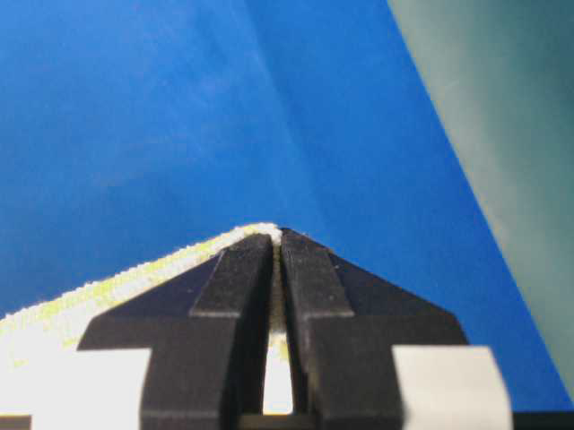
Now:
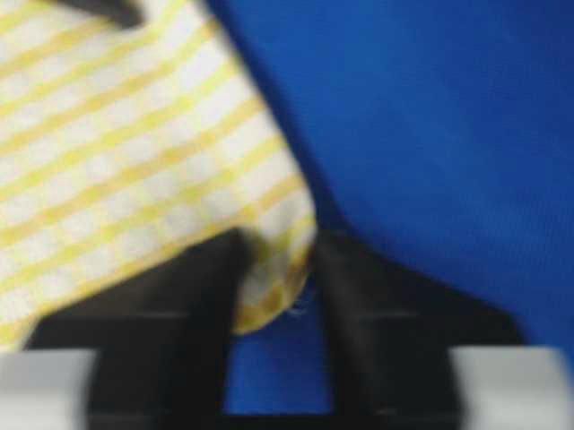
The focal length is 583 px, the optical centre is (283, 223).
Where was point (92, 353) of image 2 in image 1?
on the gripper
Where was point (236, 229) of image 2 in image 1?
moved
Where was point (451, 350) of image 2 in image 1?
on the gripper
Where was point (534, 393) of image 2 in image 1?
moved
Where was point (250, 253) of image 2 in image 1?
moved
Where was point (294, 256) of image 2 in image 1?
moved
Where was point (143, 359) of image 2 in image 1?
on the gripper
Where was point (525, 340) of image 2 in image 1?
on the gripper
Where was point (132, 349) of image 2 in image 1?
on the gripper
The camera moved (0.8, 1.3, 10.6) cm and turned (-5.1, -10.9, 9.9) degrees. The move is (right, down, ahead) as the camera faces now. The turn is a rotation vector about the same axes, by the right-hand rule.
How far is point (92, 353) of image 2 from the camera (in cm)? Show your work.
Match in image 1: it moves with the camera, so can't triangulate
Estimated depth ≈ 7.8 cm
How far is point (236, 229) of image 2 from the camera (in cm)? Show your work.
Match in image 1: it moved, so can't triangulate
Estimated depth ≈ 14.5 cm
